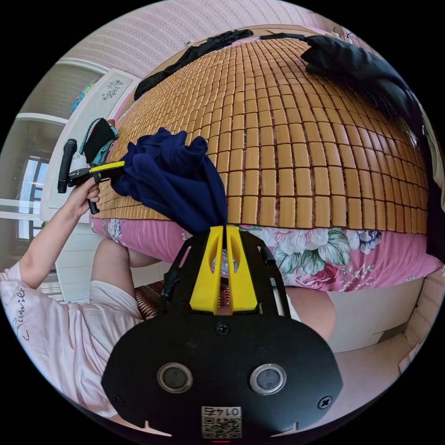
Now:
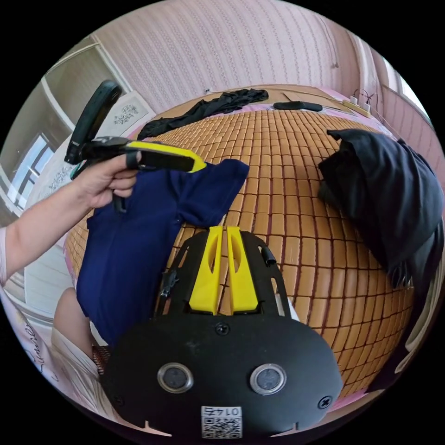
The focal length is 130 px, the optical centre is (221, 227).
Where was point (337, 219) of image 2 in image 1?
[324, 79]
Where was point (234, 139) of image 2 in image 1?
[234, 59]
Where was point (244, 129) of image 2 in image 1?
[240, 53]
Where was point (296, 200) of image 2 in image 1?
[292, 73]
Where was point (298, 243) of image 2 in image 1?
[301, 87]
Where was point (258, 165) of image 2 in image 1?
[259, 65]
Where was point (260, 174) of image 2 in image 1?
[262, 67]
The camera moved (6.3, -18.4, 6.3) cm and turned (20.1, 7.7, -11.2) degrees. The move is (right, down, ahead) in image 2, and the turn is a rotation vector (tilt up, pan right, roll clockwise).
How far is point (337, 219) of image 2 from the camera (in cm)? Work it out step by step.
Same point in image 1: (324, 79)
Lens distortion: too large to triangulate
Depth by eye ≈ 14.7 cm
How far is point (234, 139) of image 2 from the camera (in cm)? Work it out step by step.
Same point in image 1: (234, 59)
Lens distortion: too large to triangulate
Depth by eye ≈ 30.6 cm
